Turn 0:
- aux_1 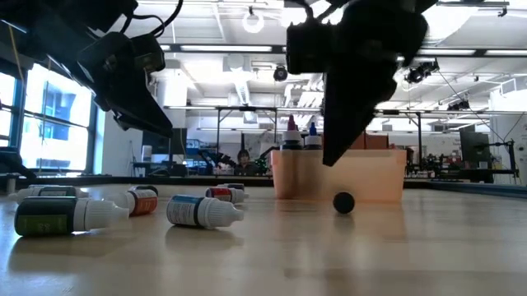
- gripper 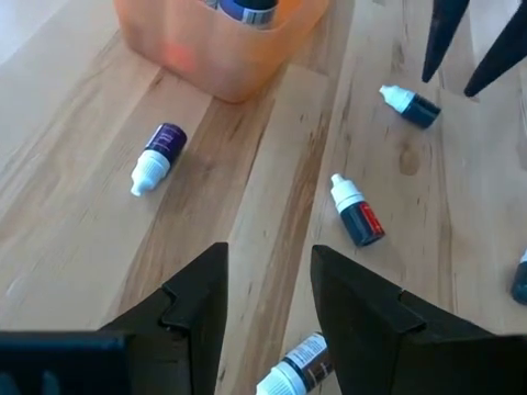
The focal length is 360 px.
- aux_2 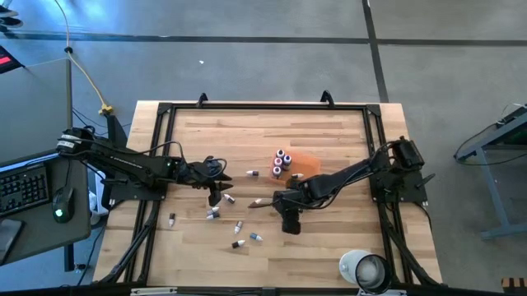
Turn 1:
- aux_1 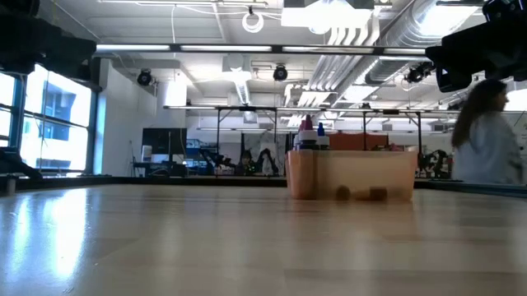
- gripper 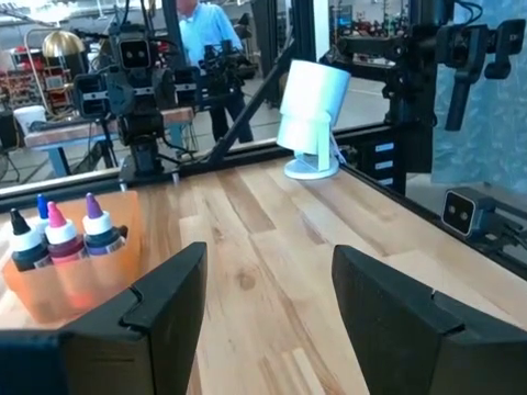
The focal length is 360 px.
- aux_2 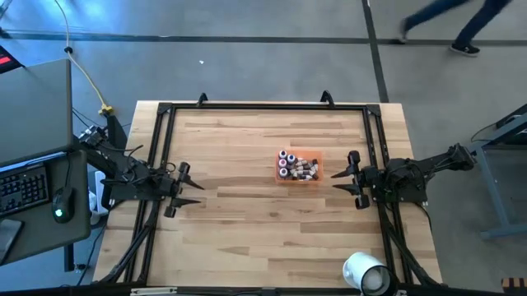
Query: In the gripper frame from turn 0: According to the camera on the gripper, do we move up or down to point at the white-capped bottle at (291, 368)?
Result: Down.
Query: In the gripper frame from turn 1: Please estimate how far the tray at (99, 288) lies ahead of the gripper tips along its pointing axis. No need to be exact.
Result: ~9 inches.
